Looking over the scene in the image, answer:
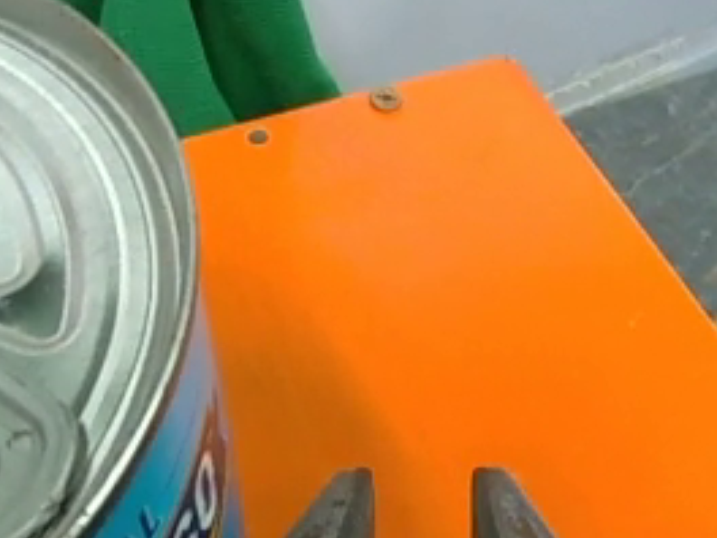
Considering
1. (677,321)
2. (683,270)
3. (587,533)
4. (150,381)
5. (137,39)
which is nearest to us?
(150,381)

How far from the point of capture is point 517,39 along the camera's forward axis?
2.309 feet

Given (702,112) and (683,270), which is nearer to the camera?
(683,270)

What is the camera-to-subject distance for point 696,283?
0.662 m

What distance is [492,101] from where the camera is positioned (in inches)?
10.09

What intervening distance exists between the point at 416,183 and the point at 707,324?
0.071m

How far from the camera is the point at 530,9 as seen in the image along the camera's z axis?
692 mm

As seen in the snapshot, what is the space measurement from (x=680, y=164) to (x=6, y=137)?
667mm

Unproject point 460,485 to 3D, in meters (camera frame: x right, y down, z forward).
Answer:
(0.019, 0.040, 0.191)

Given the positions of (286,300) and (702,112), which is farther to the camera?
(702,112)

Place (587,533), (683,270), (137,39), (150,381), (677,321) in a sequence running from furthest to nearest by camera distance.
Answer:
(683,270) → (137,39) → (677,321) → (587,533) → (150,381)

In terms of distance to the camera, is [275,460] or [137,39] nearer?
[275,460]

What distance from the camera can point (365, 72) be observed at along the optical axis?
0.657 meters

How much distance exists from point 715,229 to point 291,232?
0.530m

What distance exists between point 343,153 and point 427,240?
0.032 m

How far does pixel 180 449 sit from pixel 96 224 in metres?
0.026

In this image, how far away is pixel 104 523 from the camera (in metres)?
0.098

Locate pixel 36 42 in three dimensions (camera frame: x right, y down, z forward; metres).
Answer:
(-0.038, -0.027, 0.132)

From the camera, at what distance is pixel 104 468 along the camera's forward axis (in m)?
0.099

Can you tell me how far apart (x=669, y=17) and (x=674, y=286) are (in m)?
0.601

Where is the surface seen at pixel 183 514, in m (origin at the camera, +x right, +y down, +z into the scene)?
(-0.019, 0.027, 0.115)

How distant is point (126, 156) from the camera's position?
0.401ft

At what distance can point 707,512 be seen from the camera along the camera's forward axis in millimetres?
187
